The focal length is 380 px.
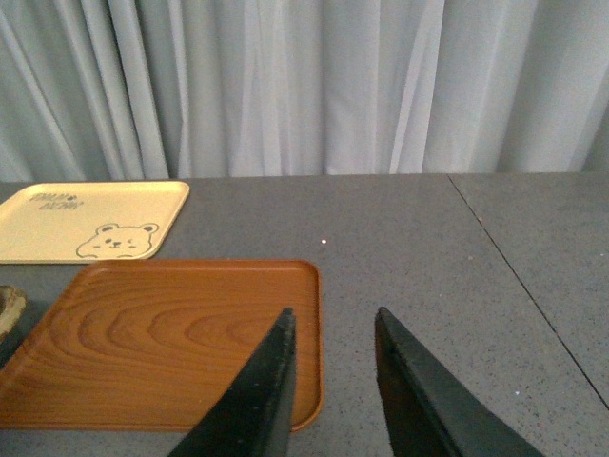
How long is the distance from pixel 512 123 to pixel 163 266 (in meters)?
0.655

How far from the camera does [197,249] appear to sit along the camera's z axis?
0.534 m

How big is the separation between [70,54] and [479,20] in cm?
64.0

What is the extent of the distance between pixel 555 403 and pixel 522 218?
1.101 ft

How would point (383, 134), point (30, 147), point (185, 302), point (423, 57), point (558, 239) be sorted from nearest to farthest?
1. point (185, 302)
2. point (558, 239)
3. point (423, 57)
4. point (383, 134)
5. point (30, 147)

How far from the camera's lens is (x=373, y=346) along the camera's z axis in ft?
1.271

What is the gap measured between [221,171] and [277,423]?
0.698 m

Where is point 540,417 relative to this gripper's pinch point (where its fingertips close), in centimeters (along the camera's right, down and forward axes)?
(19.5, 13.6, 22.1)

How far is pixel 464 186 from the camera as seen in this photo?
686mm

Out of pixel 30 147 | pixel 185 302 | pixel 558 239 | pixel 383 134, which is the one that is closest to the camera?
pixel 185 302

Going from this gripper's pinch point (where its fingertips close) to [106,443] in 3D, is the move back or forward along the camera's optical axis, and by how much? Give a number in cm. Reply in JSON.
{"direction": "forward", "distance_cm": 20.9}

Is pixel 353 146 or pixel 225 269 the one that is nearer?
pixel 225 269

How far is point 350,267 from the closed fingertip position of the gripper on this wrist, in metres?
0.400

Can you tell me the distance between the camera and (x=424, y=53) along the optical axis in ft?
1.895

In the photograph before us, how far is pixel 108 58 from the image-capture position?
1.963ft

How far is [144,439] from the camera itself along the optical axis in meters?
0.312

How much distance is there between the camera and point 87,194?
676mm

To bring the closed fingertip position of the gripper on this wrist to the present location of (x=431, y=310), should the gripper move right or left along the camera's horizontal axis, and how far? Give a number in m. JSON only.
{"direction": "right", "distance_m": 0.135}

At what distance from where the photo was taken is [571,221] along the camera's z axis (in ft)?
1.912

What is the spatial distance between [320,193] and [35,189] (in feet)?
1.713

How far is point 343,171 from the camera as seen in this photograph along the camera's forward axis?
70.9 cm

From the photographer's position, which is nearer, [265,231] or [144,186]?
[265,231]

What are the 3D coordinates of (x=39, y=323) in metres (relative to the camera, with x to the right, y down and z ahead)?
(-0.287, 0.098, 0.406)

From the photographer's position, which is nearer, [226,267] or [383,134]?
[226,267]

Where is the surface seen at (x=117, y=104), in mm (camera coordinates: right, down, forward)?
(-320, -220, 643)

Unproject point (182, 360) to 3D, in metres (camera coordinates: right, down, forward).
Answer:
(-0.122, 0.127, 0.376)

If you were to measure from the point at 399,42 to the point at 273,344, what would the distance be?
1.996ft
